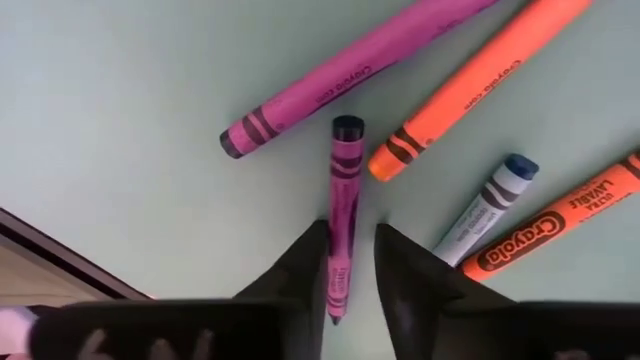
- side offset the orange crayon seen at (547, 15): 4 centimetres to the right.
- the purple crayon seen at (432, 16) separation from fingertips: 7 centimetres.
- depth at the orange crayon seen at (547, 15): 7 centimetres.
